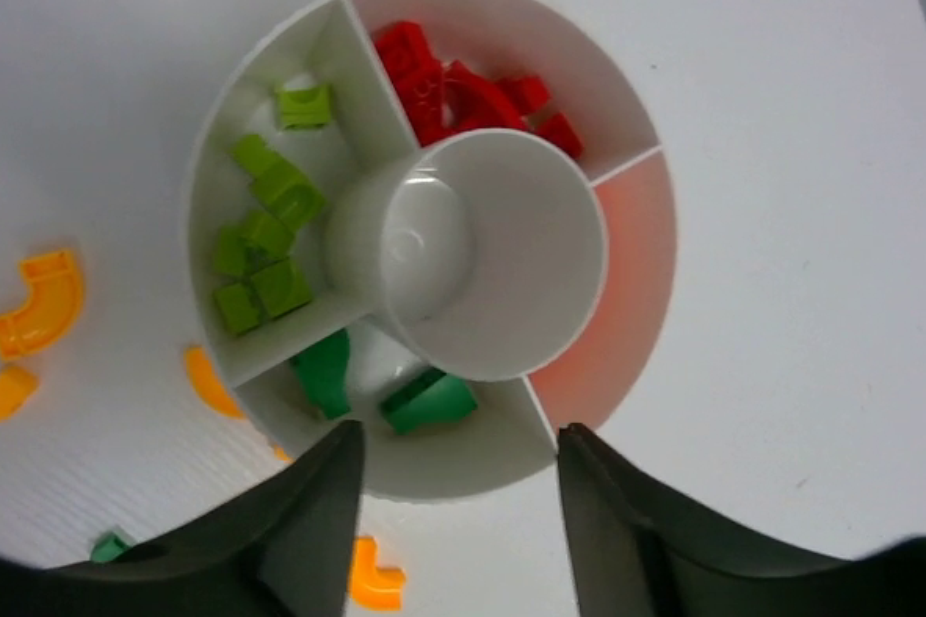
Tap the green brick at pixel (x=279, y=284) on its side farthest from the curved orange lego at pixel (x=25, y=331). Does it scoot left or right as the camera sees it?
Left
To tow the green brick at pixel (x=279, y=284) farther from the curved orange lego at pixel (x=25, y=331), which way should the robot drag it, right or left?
Right
